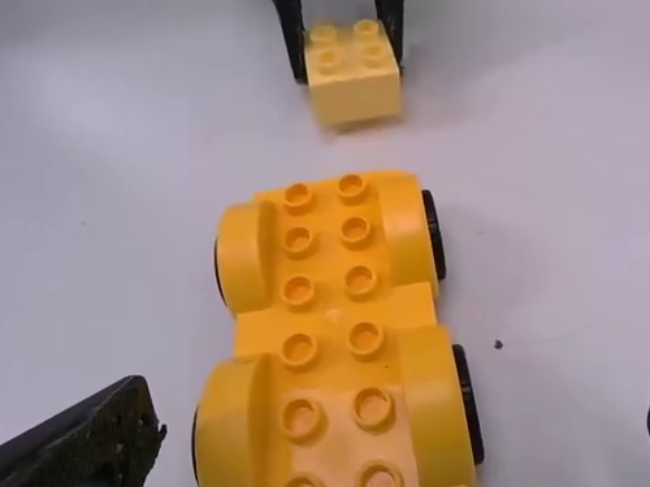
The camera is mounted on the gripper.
Operator: if the hand moves 240 millimeters straight ahead, does it still fall short of the block @ (352,70)
Yes or no?
Robot: no
Operator: The block @ (352,70), left of the hand or right of it?
Robot: left
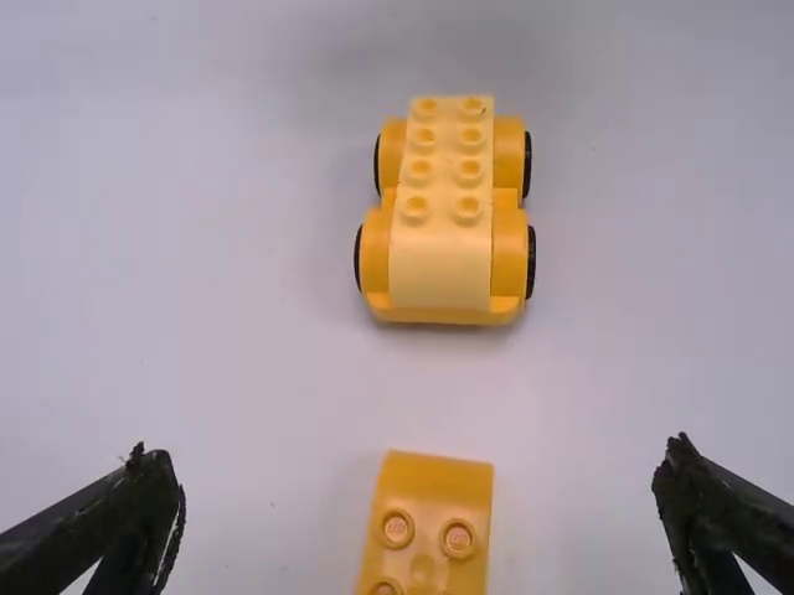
Operator: if the hand moves 40 millimeters straight ahead, does it still fall short of the yellow block @ (439,241)
Yes or no?
Robot: yes
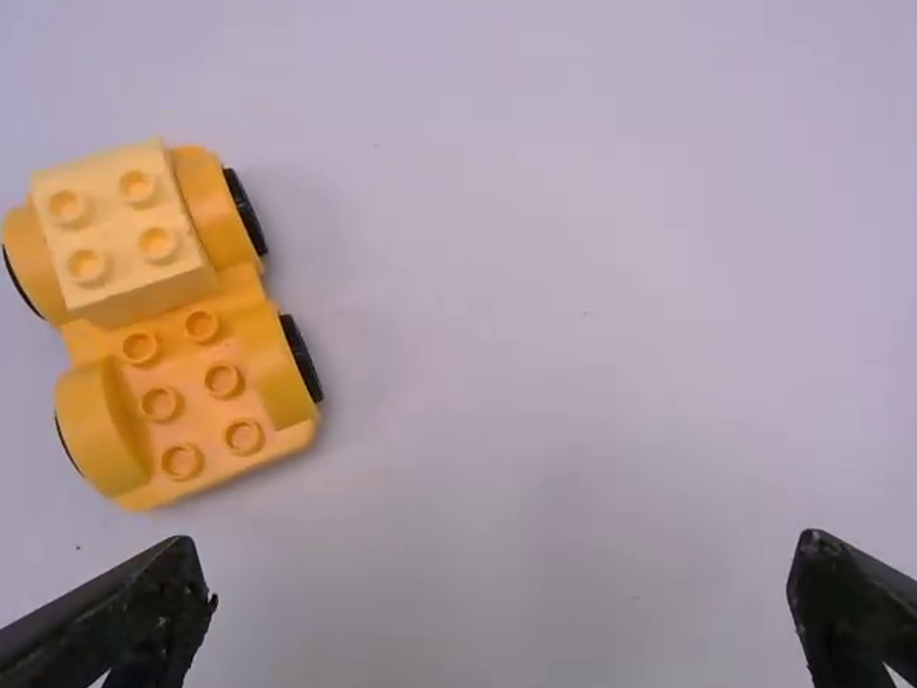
Operator: if the hand moves 200 millimeters straight ahead, does it still fall short of the small yellow studded brick @ (128,256)
Yes or no?
Robot: no
